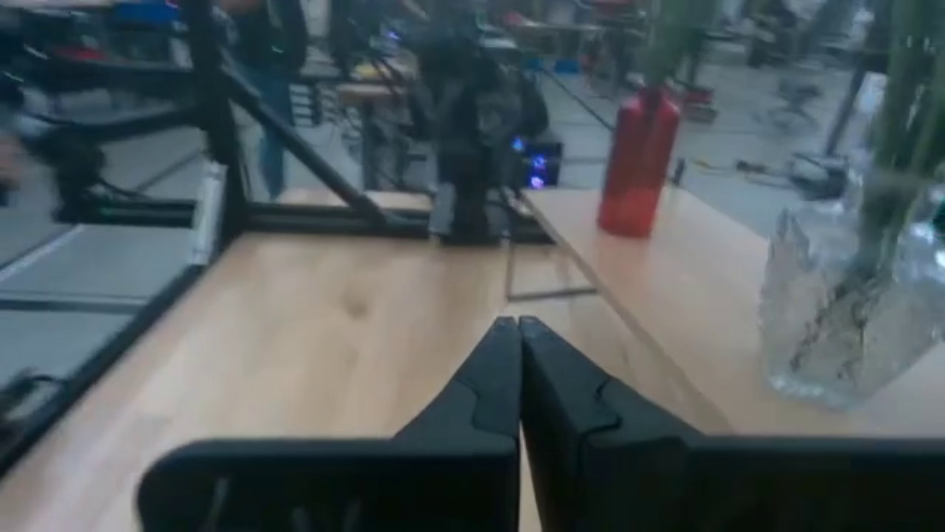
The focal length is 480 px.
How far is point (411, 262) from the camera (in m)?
0.676
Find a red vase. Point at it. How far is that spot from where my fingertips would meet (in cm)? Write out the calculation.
Where the fingertips would meet: at (517, 346), depth ≈ 10.9 cm
Red vase: at (647, 116), depth ≈ 39.4 cm
Ahead = object depth − fingertip depth = 39.4 − 10.9 = 28.5 cm
Right of the fingertips ≈ 13.5 cm
Down from the fingertips ≈ -14.1 cm
Total distance = √(ahead² + right² + down²) = √(28.5² + 13.5² + (-14.1)²) = 34.5 cm
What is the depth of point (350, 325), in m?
0.543
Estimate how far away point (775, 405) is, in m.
0.259
